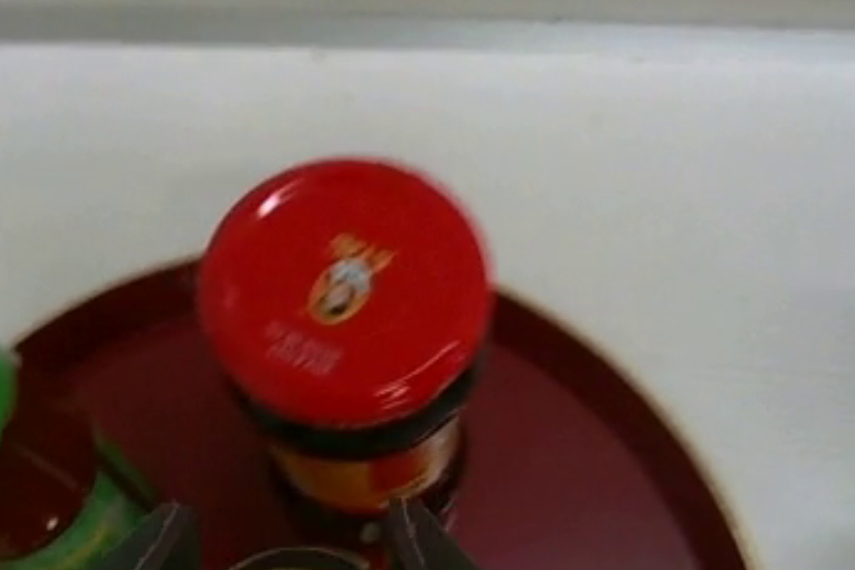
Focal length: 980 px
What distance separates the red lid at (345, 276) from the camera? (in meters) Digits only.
0.216
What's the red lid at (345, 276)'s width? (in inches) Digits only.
2.5
